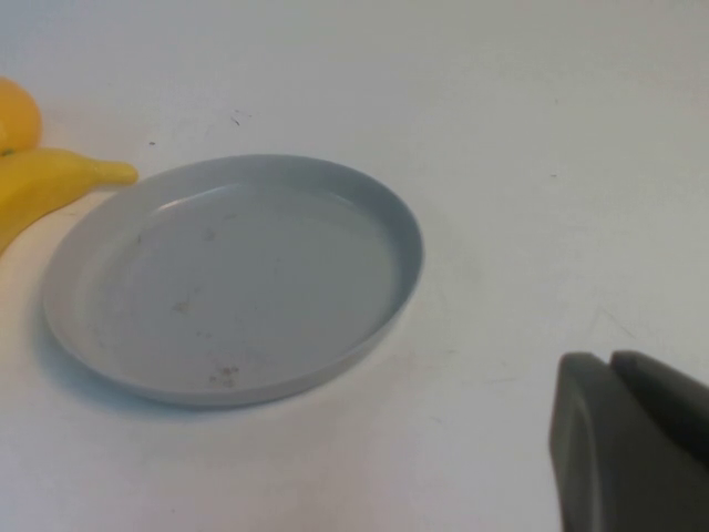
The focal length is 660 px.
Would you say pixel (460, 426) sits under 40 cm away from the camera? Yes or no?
Yes.
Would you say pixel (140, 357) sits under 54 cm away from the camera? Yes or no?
Yes.
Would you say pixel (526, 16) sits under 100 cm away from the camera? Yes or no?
Yes.
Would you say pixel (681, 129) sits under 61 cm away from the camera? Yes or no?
Yes.
